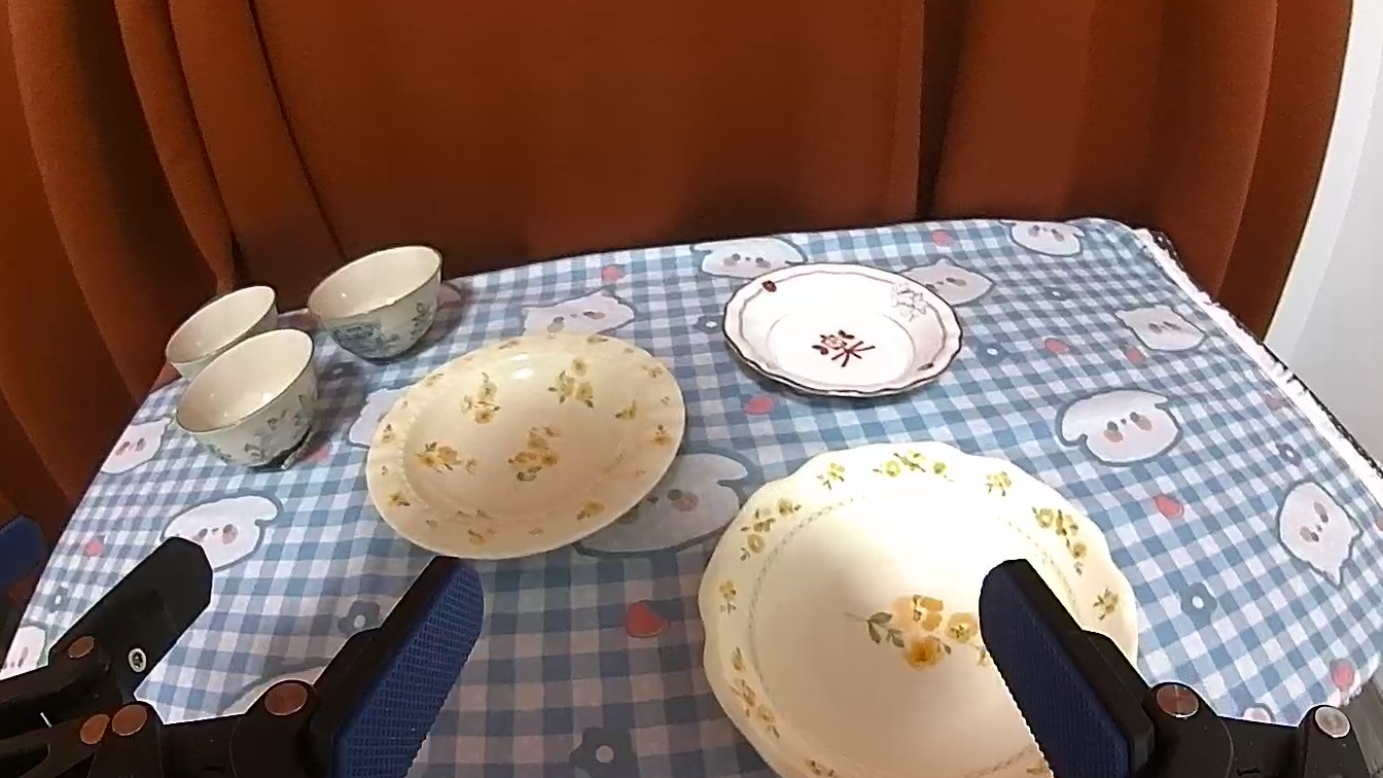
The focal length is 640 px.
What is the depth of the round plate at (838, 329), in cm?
47.3
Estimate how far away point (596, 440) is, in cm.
39.8
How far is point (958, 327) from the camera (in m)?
0.447
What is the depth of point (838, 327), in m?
0.497
